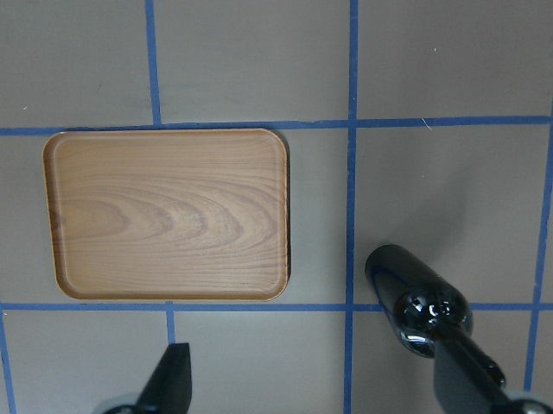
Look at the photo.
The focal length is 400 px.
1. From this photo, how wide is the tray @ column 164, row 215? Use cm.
22 cm.
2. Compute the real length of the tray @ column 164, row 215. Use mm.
312 mm.
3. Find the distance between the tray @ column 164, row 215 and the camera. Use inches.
21 in.
